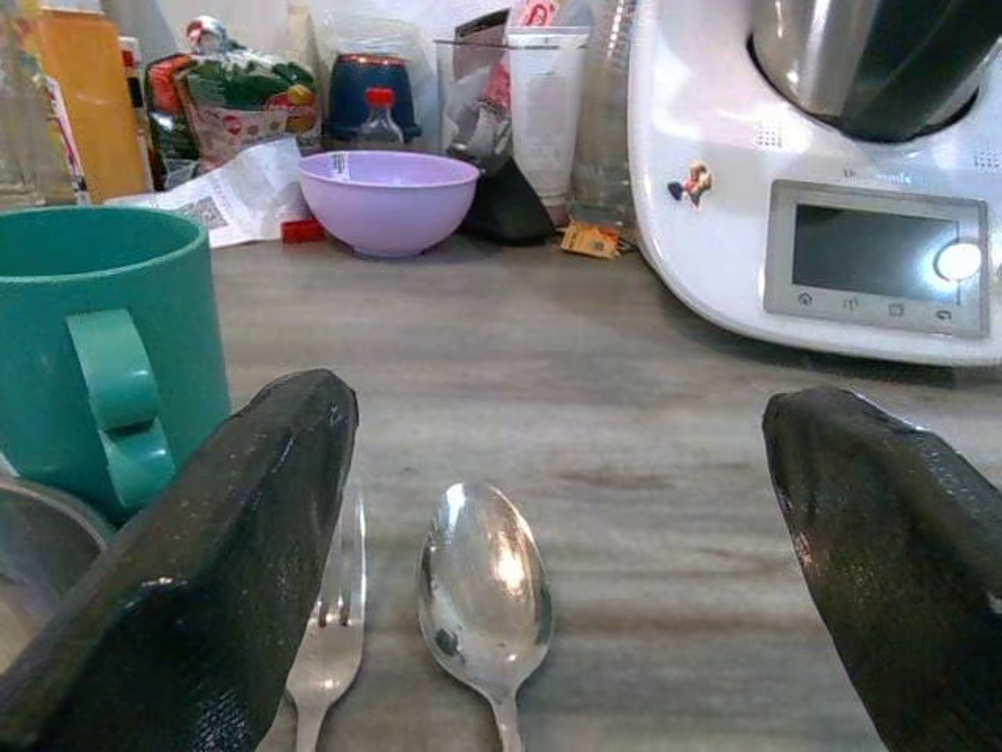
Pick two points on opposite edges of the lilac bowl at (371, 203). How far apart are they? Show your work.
Actual size ≈ 12.2 cm
Opposite edges: (309, 203), (470, 203)
Size in the image = 470 − 309 = 161 px
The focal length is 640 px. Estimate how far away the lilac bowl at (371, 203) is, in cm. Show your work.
Depth = focal length × actual size ÷ size in the image = 640 × 12.2 ÷ 161 = 48.5 cm
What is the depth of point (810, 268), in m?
0.37
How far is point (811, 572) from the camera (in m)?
0.09
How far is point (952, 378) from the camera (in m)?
0.37
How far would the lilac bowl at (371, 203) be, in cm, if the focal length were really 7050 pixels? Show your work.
Depth = focal length × actual size ÷ size in the image = 7050 × 12.2 ÷ 161 = 534.2 cm
